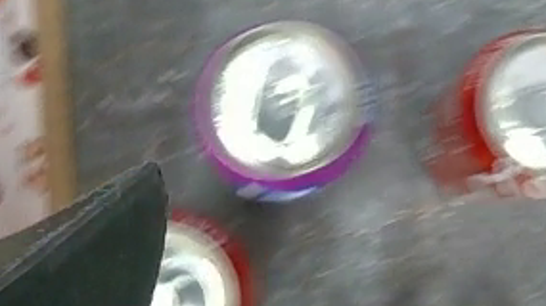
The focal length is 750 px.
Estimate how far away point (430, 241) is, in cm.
37.1
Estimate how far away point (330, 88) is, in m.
0.26
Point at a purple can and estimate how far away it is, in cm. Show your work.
Pixel: (282, 94)
Opposite edges: (204, 148), (363, 69)
Apparent size = √((363 − 204)² + (148 − 69)²) = 178 px
Physical size ≈ 6.2 cm
Depth = focal length × physical size ÷ apparent size = 750 × 6.2 ÷ 178 = 26.1 cm
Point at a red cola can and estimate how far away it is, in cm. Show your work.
Pixel: (533, 115)
Opposite edges: (525, 195), (533, 29)
Apparent size = √((533 − 525)² + (195 − 29)²) = 166 px
Physical size ≈ 6.2 cm
Depth = focal length × physical size ÷ apparent size = 750 × 6.2 ÷ 166 = 28.0 cm
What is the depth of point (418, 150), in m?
0.38
